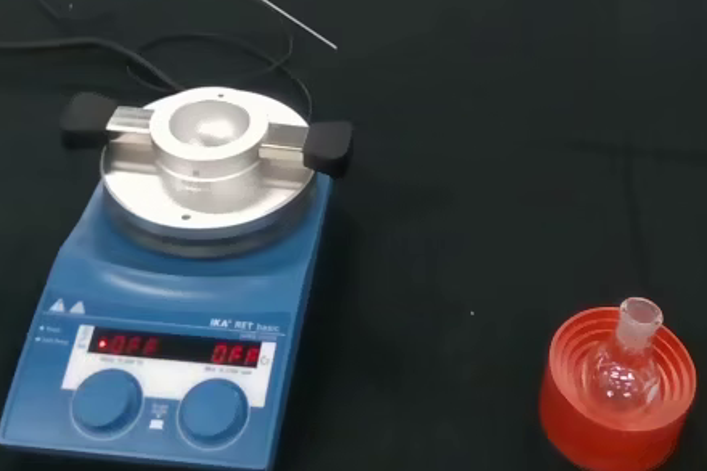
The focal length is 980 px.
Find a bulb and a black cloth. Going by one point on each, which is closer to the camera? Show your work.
Bulb: at (619, 370), depth ≈ 61.7 cm
Black cloth: at (590, 132), depth ≈ 88.5 cm
Compare the depths: 61.7 < 88.5
Answer: bulb
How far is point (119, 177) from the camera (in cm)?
65.5
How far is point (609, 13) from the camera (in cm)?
104.5
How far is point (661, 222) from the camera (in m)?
0.804
